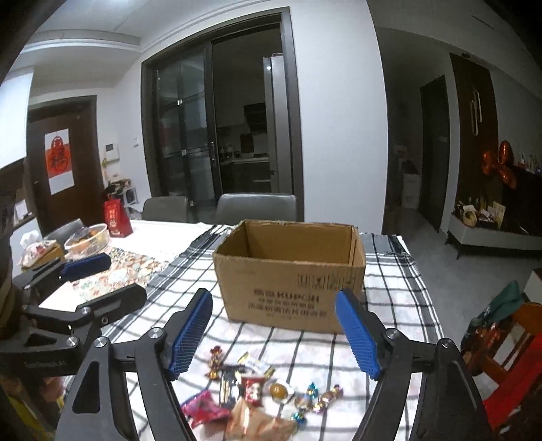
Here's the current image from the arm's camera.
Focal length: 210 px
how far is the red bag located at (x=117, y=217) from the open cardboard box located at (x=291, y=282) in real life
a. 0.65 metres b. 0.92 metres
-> b
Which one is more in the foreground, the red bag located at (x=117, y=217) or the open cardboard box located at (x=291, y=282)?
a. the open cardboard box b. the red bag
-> a
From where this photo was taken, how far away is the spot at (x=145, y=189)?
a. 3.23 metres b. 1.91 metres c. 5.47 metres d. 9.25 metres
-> b
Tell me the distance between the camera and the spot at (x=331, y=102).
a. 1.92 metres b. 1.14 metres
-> b
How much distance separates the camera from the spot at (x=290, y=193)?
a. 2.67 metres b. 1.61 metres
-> b
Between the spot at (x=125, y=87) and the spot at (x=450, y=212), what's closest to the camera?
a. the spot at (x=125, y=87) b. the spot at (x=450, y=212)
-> a
